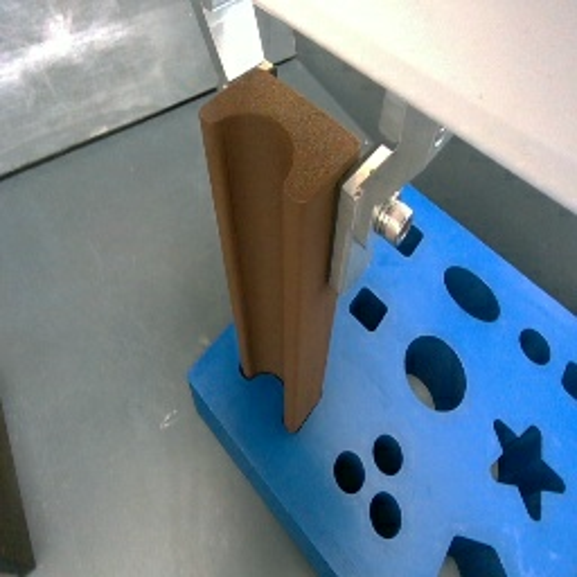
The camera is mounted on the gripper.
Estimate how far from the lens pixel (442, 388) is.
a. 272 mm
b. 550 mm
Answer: a.
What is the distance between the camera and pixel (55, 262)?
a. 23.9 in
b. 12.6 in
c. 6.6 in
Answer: b.
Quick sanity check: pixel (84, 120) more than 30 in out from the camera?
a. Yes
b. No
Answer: b.
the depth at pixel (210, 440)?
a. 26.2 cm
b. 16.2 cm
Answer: a.
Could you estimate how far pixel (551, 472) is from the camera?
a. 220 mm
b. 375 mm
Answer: a.
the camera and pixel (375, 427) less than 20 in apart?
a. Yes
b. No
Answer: a.
